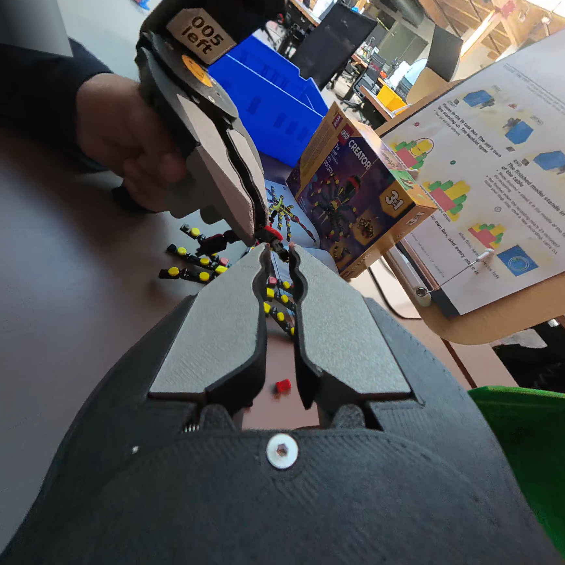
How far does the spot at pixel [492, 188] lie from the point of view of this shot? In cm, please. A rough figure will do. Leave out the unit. 32
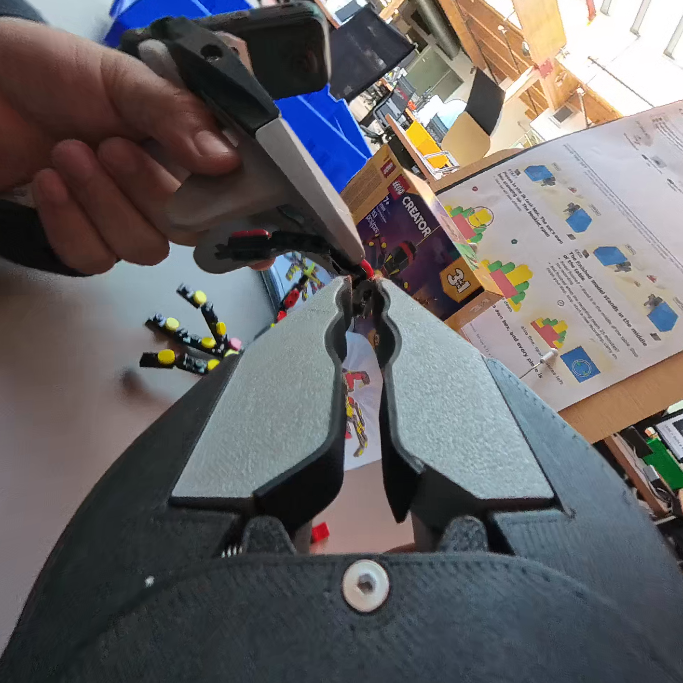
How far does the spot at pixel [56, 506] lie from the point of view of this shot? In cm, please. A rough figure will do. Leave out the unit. 16
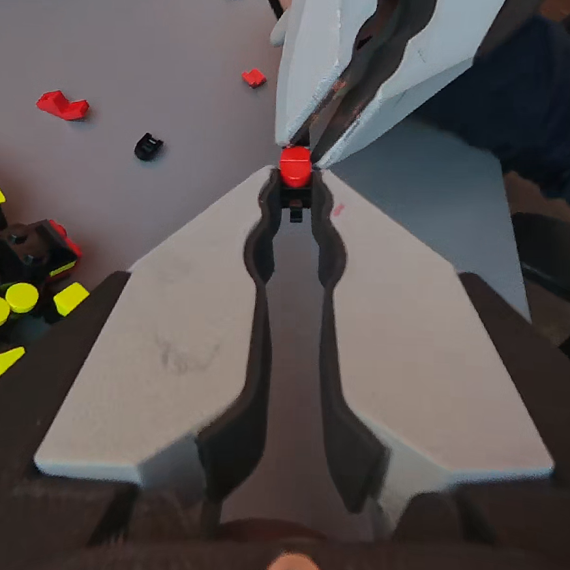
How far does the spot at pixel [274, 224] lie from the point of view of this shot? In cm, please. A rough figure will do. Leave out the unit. 12
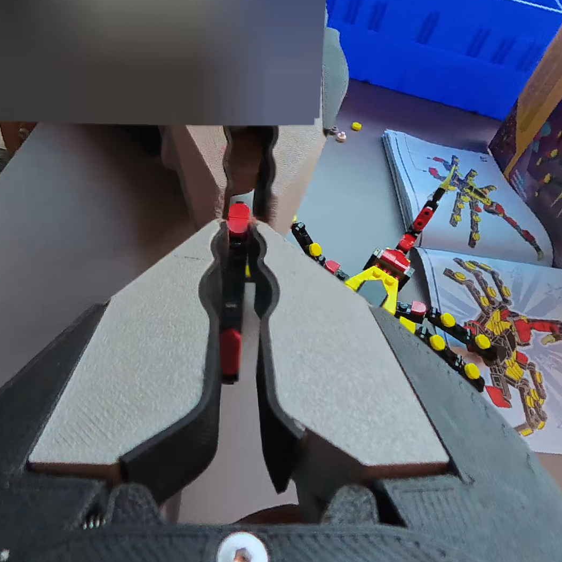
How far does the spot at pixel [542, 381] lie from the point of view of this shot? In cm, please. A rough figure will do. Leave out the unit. 26
